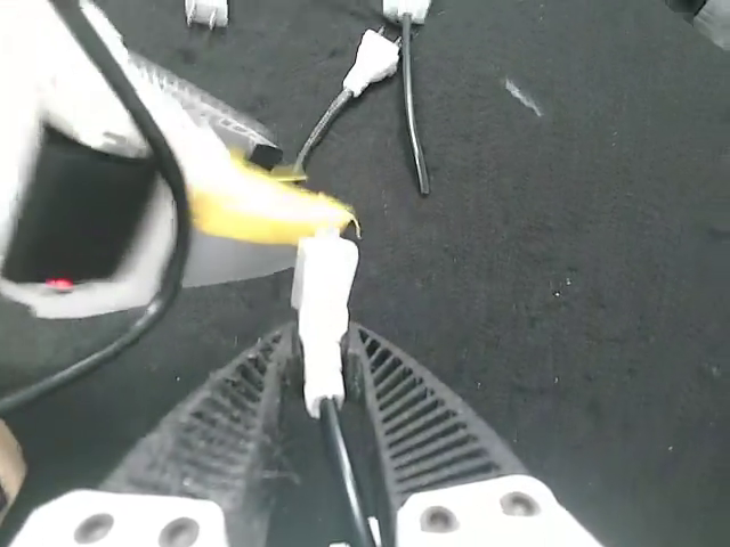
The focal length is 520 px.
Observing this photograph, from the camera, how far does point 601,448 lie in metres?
0.230

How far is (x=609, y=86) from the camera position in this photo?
33.6cm

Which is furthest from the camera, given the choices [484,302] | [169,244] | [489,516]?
[484,302]

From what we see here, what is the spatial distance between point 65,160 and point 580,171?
277mm

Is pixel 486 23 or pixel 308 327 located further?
pixel 486 23

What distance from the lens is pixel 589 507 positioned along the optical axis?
219 millimetres

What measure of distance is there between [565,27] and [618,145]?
0.100 metres

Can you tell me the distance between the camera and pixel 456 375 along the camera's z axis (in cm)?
23.6

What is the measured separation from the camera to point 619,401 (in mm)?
241

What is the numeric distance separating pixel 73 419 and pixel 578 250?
250 millimetres

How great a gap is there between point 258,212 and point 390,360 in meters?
0.046

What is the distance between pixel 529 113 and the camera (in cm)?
31.5

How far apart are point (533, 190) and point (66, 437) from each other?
0.829 ft

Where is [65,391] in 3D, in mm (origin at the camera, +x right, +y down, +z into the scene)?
(-118, 51, 210)

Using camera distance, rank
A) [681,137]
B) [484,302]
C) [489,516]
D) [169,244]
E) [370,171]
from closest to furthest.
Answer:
[489,516] < [169,244] < [484,302] < [370,171] < [681,137]

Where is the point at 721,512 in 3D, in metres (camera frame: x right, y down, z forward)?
(0.159, 0.108, 0.224)

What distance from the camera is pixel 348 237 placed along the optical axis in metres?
0.258

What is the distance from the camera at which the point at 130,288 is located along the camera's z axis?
11.4 centimetres

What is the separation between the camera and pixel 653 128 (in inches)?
12.79

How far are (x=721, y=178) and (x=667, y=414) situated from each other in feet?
0.527

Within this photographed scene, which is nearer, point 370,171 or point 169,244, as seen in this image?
point 169,244

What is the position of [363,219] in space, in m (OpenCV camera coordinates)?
(0.002, -0.024, 0.264)

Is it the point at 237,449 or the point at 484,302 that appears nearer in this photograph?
the point at 237,449
